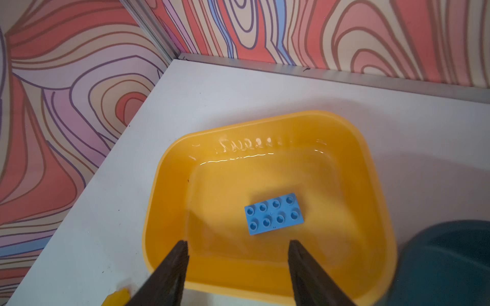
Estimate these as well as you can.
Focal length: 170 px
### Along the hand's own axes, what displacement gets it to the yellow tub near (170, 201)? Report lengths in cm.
Left by 8.9 cm; down by 8.0 cm; forward by 12.7 cm.

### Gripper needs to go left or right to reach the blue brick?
Right.

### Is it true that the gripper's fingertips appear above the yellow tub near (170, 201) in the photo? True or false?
False.

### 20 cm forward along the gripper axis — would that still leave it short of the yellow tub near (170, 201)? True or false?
False.

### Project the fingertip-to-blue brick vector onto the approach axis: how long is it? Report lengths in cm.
8.6 cm.

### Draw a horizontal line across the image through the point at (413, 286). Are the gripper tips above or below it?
Above.

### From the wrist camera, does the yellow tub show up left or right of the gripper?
Left.

